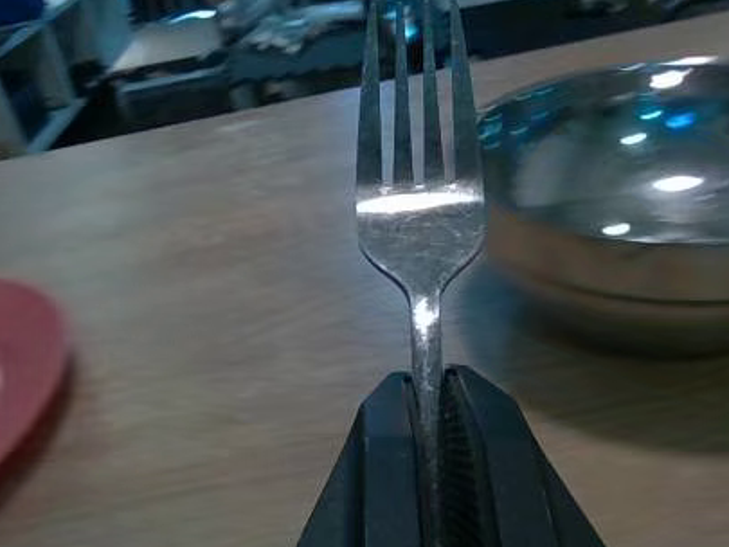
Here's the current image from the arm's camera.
In camera coordinates, the silver fork at (420, 220) has a depth of 12.7 centimetres.
From the lens, the spot at (629, 143) is about 27.0 centimetres away.
From the lens, the spot at (222, 213) is about 37.7 centimetres away.
Between the spot at (18, 333) and the spot at (238, 400), the one that comes first in depth is the spot at (238, 400).
Of the spot at (245, 403) and the spot at (123, 544), the camera is farther from the spot at (245, 403).
